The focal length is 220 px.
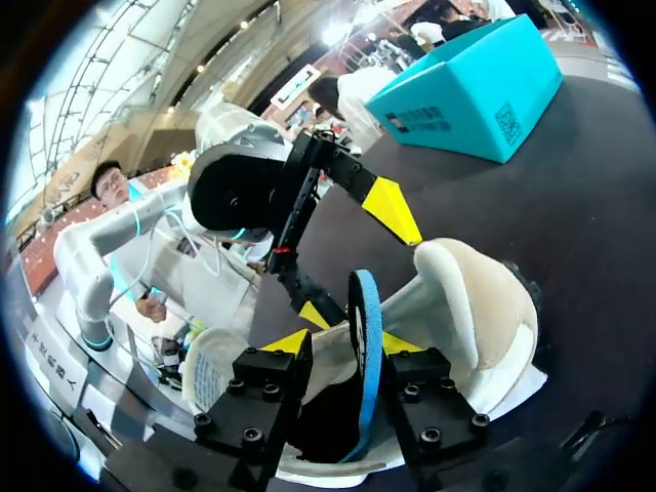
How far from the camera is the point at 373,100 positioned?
0.37 m

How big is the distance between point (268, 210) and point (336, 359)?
130 mm

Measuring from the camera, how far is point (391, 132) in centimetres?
46.9

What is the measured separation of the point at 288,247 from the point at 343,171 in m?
0.10

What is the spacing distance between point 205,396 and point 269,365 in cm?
4.0

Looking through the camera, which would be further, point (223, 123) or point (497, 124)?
point (223, 123)

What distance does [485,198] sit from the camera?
20.4cm

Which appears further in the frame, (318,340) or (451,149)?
(451,149)

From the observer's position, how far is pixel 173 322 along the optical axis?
5.317 feet

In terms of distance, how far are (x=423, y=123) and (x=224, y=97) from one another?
7.01 metres

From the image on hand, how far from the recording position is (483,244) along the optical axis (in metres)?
0.18

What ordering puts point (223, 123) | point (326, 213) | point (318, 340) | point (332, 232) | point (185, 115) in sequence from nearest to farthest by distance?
point (318, 340), point (223, 123), point (332, 232), point (326, 213), point (185, 115)

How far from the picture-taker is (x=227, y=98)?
4.52m

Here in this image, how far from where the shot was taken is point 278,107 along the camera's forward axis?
5297mm

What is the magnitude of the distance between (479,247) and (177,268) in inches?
36.98

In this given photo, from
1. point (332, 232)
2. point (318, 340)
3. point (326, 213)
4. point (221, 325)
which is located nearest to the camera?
point (318, 340)

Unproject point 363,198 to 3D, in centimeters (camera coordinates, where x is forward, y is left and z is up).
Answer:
(12.1, -1.2, 3.1)

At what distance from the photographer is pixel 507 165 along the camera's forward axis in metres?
0.19

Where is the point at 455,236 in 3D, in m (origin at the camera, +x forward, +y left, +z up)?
(0.214, -0.124, 0.018)

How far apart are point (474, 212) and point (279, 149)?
0.712 ft

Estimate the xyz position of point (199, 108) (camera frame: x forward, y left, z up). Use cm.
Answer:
(408.9, 407.8, 410.4)

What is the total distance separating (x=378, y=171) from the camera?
1.644 ft

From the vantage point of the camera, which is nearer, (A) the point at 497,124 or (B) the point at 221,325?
(A) the point at 497,124
